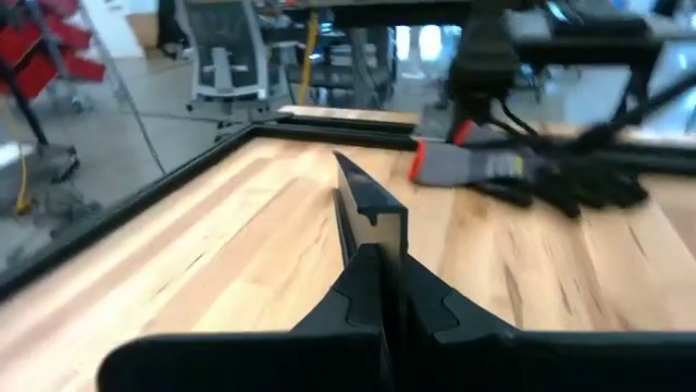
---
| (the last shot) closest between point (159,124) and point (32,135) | point (32,135) |
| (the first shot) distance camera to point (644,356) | 0.04 m |
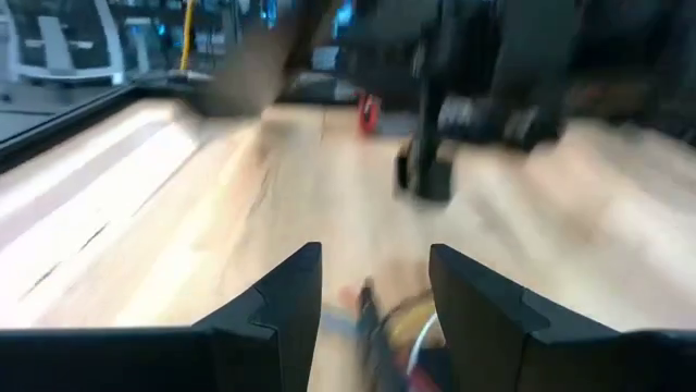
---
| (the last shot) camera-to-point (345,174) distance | 0.35 m |
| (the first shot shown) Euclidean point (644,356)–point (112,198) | 2.58 m |
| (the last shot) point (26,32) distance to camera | 1.62 m |
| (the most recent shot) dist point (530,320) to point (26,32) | 2.33 m |
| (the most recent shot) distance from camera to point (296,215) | 0.28 m |
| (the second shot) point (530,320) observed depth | 0.06 m |
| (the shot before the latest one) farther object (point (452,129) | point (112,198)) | point (112,198) |
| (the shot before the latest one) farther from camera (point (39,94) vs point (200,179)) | point (39,94) |
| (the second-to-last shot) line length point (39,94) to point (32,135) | 0.77 m |
